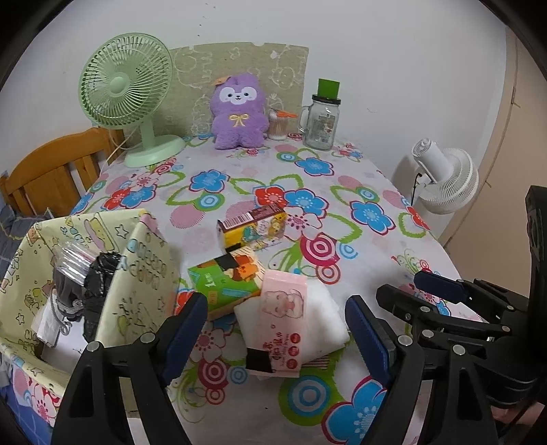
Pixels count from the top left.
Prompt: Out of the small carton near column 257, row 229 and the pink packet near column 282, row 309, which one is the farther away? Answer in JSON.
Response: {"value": "small carton"}

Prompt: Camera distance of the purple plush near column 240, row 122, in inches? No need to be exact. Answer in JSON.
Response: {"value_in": 17}

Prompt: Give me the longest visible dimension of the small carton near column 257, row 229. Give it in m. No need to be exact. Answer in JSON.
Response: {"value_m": 0.08}

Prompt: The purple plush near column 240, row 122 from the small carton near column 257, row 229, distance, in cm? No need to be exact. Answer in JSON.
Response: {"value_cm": 34}

